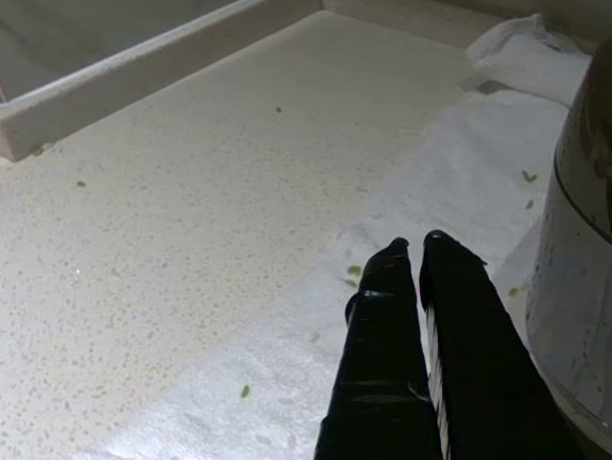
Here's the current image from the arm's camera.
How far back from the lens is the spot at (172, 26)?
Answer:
Its depth is about 708 millimetres.
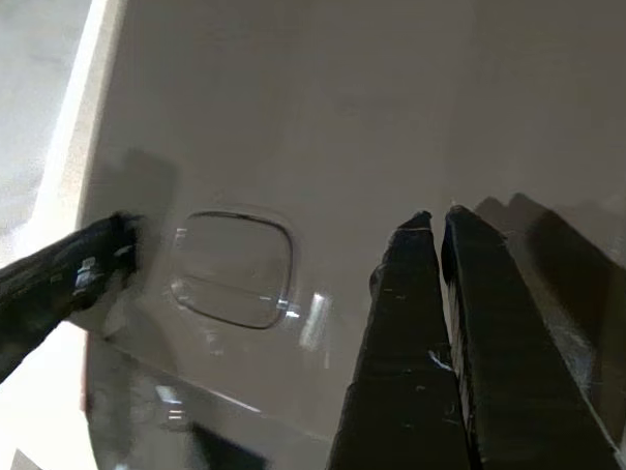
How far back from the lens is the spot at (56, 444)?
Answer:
Its depth is about 721 millimetres.
